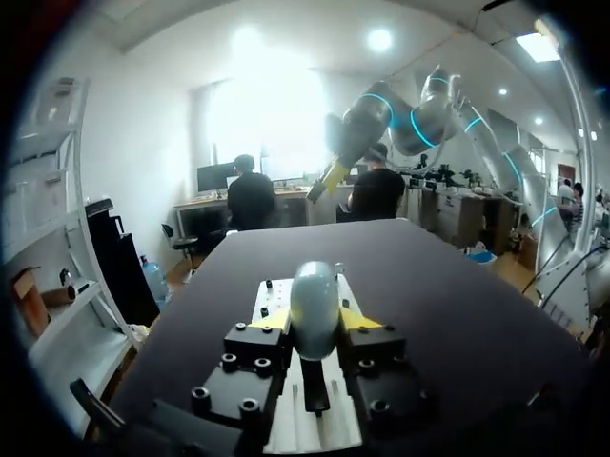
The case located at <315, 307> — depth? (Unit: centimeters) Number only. 8.7
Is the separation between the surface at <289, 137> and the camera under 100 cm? No
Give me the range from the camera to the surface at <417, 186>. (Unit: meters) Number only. 2.017
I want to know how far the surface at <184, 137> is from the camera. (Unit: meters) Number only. 2.137
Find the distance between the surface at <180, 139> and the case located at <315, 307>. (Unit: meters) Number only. 2.966
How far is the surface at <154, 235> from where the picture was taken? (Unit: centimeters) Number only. 170.2
